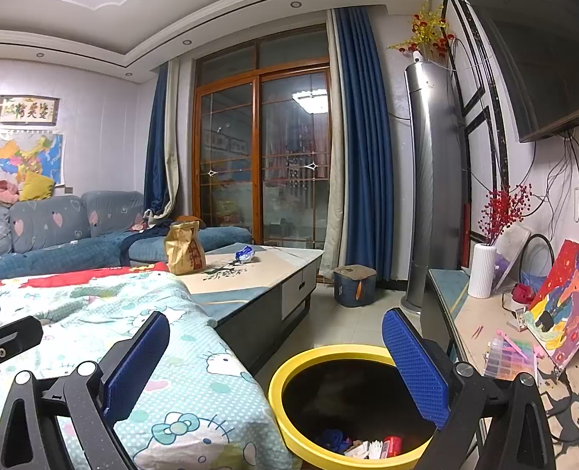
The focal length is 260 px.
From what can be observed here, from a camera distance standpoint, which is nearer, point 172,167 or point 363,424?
point 363,424

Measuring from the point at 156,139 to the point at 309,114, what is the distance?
5.802ft

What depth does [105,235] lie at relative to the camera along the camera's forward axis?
2.284m

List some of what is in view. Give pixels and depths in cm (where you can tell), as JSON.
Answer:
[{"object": "yellow-rimmed bin", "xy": [297, 423]}, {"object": "small blue-and-white wrapper", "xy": [245, 253], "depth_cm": 140.6}, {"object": "brown paper bag", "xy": [184, 247], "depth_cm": 115.4}, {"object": "coffee table", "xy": [272, 271], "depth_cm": 126.1}]

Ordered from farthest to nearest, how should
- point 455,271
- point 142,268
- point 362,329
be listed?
point 362,329 > point 455,271 > point 142,268

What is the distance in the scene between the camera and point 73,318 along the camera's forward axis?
34.0cm

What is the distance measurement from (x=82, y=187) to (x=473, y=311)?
3.680m

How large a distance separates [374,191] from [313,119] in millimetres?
1029

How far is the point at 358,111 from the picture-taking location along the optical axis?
6.265ft

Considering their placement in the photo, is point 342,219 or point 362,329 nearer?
point 362,329

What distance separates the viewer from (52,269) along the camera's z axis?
53.79 inches

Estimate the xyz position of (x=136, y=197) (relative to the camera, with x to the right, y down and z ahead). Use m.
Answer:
(-1.944, -0.502, 2.920)

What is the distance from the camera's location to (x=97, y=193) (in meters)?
2.456

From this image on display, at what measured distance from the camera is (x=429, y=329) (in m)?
0.948

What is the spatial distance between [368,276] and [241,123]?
2.038m

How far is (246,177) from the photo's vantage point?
2735 millimetres

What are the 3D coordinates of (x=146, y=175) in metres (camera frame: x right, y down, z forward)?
(-1.632, -0.698, 2.647)

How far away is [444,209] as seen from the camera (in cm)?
154.1
